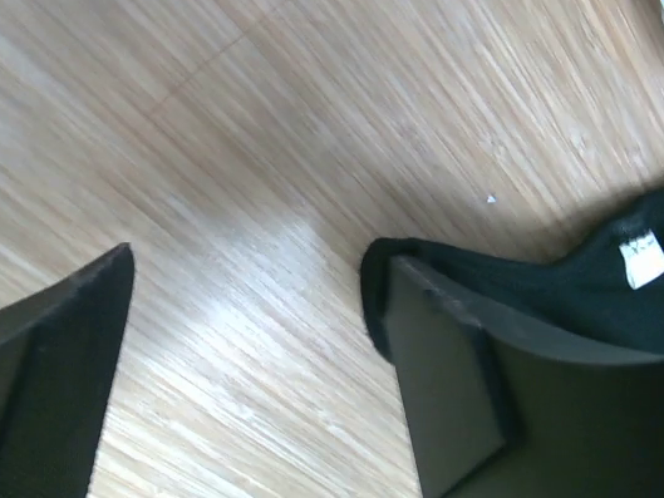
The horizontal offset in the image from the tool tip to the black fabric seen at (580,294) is 13.2 cm to the right.
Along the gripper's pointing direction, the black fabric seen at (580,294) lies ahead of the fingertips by 1.7 cm.
